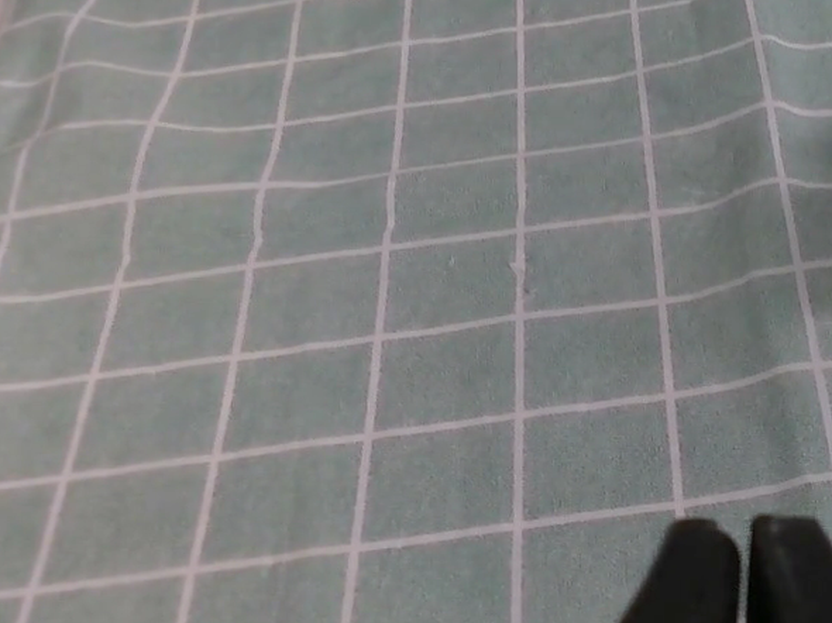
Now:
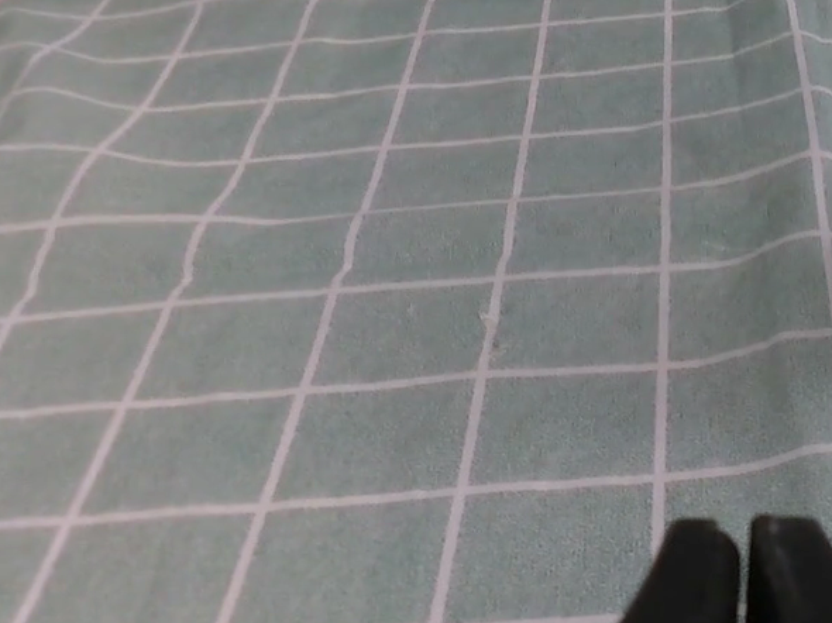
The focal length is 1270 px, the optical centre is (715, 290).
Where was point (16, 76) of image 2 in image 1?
[57, 49]
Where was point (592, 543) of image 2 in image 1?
[625, 450]
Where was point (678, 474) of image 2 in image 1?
[684, 392]
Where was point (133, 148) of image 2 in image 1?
[180, 117]
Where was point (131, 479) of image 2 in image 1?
[257, 420]
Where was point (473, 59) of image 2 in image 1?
[462, 12]
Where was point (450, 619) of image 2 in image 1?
[528, 515]
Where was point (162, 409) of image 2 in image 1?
[267, 359]
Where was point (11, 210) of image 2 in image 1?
[91, 184]
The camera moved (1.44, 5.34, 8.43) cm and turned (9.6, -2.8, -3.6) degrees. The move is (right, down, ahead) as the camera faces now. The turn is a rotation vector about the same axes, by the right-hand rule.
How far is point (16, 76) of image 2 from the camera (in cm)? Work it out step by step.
Match in image 1: (57, 49)
Lens distortion: small
With the camera's turn undone = (57, 49) rotated by (-9.6, 2.8, 3.6) degrees = (155, 231)
Shift in y = 231 - 76 = 155 px
Pixels from centre = 231 - 290 = -59 px
Depth = (focal length * move down - pixels from centre * move ahead) / shift = (1270 * 5.34 - (-59) * 8.43) / 155 = (6781.8 - (-497.37)) / 155 = 7279.17 / 155 = 47.0 cm
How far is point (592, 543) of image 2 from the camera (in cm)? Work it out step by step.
Match in image 1: (625, 450)
Lens distortion: small
With the camera's turn undone = (625, 450) rotated by (-9.6, 2.8, 3.6) degrees = (668, 668)
Shift in y = 668 - 543 = 125 px
Pixels from centre = 668 - 290 = 378 px
Depth = (focal length * move down - pixels from centre * move ahead) / shift = (1270 * 5.34 - 378 * 8.43) / 125 = (6781.8 - 3186.54) / 125 = 3595.26 / 125 = 28.8 cm
